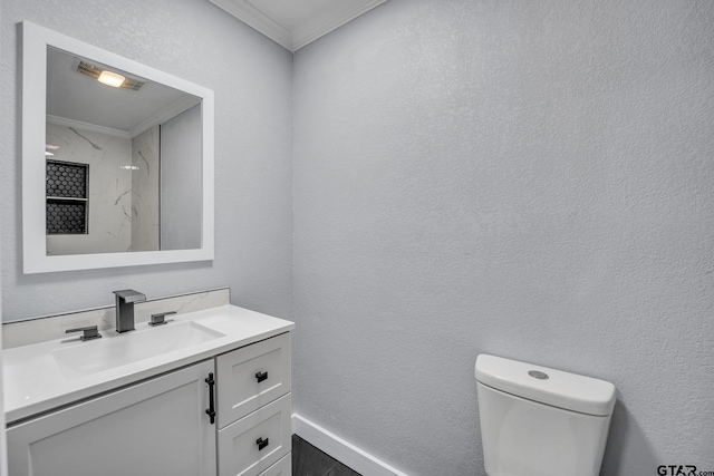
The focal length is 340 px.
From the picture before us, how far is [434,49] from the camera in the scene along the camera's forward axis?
147cm

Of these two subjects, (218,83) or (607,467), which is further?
(218,83)

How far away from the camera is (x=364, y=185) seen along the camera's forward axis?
1.70 meters

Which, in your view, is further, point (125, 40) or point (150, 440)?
point (125, 40)

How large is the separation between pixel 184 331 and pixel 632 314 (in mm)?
1626

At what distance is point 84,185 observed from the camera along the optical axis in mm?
1268

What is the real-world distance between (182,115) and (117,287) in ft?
2.58

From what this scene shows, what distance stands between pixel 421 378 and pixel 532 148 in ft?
3.47

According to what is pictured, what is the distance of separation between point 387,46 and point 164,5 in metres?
0.98

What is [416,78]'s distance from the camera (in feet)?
4.98

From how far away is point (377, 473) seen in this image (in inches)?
65.1

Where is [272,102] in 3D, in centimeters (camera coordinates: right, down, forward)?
(-47, -76, 192)

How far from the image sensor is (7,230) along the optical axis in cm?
112

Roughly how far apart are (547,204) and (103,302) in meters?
1.69

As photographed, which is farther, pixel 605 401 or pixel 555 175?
pixel 555 175

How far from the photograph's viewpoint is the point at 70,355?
1146 millimetres

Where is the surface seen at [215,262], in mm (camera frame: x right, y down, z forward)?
(-686, 119, 1663)

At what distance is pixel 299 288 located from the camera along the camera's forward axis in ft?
6.59

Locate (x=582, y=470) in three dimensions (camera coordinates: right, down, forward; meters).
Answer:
(0.68, 0.70, 1.03)

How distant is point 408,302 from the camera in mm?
1564

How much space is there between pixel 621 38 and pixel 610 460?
1.37m

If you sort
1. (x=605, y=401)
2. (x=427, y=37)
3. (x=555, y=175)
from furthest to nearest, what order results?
(x=427, y=37) > (x=555, y=175) > (x=605, y=401)

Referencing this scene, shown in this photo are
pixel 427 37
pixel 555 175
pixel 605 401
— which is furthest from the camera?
pixel 427 37
